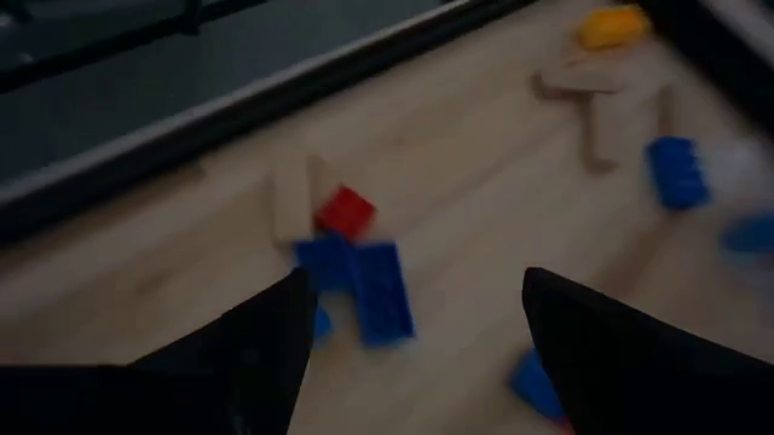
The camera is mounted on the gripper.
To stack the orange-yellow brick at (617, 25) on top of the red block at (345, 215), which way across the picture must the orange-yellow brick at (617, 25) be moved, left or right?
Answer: Left.
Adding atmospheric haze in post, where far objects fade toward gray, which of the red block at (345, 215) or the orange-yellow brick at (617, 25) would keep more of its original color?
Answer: The red block.
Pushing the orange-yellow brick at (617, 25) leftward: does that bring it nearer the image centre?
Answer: Yes.
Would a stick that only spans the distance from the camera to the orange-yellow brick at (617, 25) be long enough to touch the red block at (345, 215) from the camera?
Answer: Yes.
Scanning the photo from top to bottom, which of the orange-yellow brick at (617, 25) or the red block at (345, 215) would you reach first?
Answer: The orange-yellow brick.
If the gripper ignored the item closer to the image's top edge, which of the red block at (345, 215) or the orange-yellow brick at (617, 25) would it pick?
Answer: The red block.
